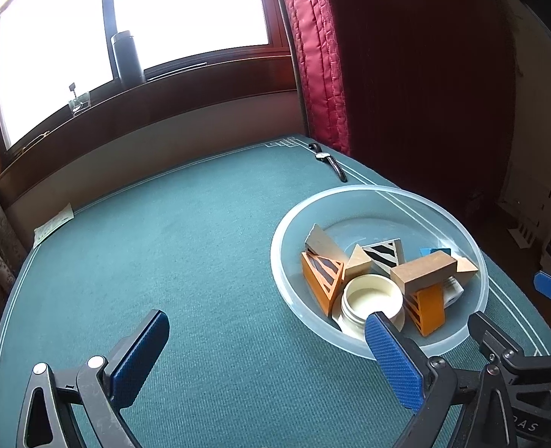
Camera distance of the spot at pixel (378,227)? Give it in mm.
I'd say 278 mm.
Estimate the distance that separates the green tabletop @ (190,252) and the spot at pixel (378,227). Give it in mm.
The distance is about 240 mm.
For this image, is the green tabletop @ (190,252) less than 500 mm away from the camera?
Yes
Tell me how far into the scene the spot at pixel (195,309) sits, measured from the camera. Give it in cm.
Roughly 20.9 cm.
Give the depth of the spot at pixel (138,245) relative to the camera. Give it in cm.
Maybe 30.3 cm.
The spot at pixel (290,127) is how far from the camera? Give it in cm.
Approximately 64.7 cm.
